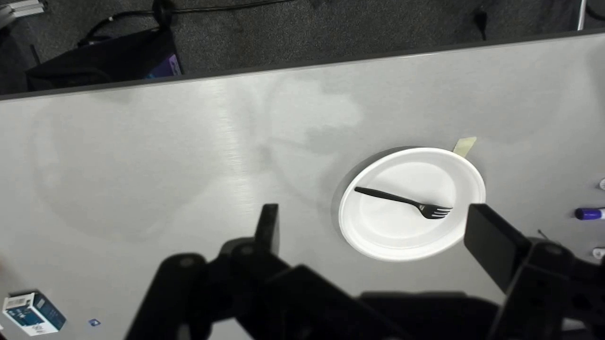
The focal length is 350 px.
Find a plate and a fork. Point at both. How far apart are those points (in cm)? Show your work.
Plate: at (420, 176), depth ≈ 53.0 cm
Fork: at (403, 201), depth ≈ 53.9 cm
Offset in the image plane ≈ 4.6 cm
Depth offset = 53.9 - 53.0 = 0.9 cm
Straight-line distance = √(offset in the image plane² + depth offset²) = √(4.6² + 0.9²) = 4.7 cm
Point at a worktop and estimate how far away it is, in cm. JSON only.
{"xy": [188, 180], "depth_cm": 53.4}
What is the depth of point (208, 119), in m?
0.484
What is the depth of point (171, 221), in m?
0.576
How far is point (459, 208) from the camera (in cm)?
55.6
